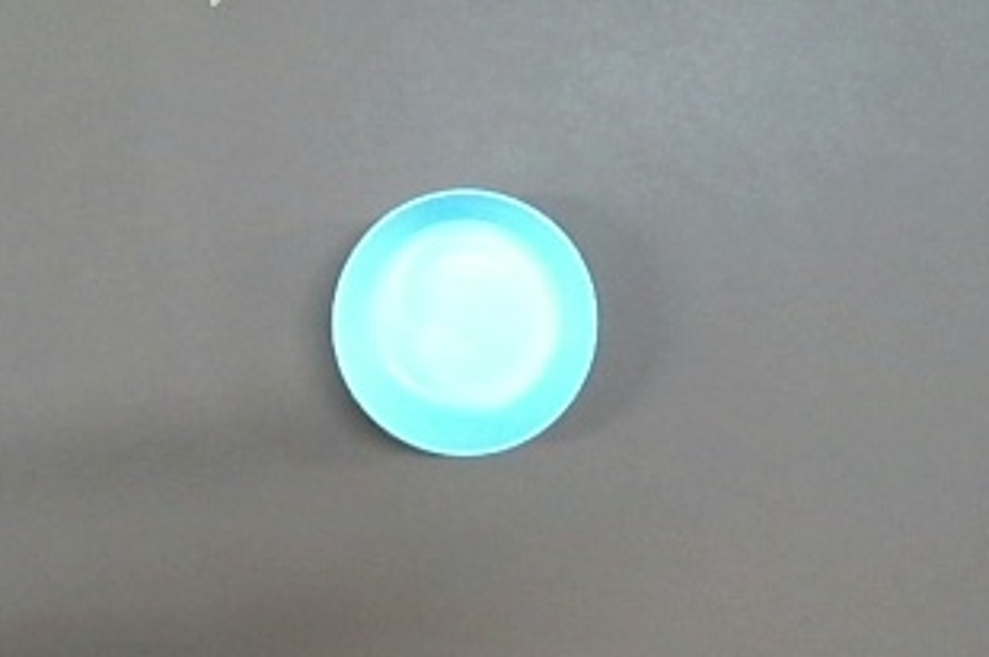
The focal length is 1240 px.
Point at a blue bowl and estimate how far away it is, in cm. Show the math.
Location: (470, 323)
Edges: (330, 323), (598, 323)
Size in the image = 598 - 330 = 268 px
True size ≈ 12.5 cm
Distance = focal length × true size / size in the image = 1240 × 12.5 / 268 = 57.8 cm
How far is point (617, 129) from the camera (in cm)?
58.2
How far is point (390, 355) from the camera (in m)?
0.59
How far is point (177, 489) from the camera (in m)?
0.62
